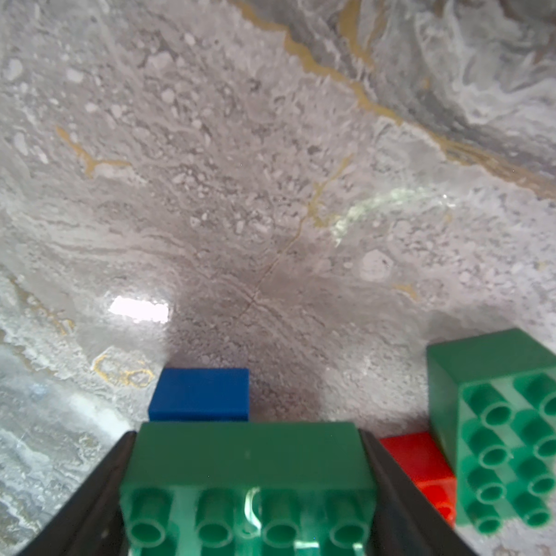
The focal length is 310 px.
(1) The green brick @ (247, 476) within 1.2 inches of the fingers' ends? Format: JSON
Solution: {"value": true}
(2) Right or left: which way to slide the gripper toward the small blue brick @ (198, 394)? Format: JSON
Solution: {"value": "left"}
